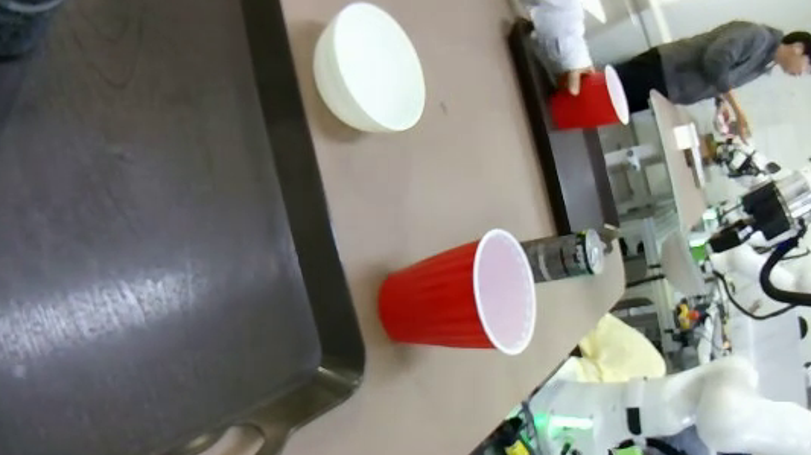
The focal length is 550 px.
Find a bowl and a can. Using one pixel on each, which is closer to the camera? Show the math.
Bowl: pixel (370, 84), depth ≈ 41.4 cm
Can: pixel (563, 256), depth ≈ 59.0 cm
Depths: 41.4 < 59.0
Closer to the camera: bowl
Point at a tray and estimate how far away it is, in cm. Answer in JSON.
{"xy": [151, 300], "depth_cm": 28.4}
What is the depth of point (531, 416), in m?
0.966
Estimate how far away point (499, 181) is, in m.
0.685
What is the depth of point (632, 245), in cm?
264.9
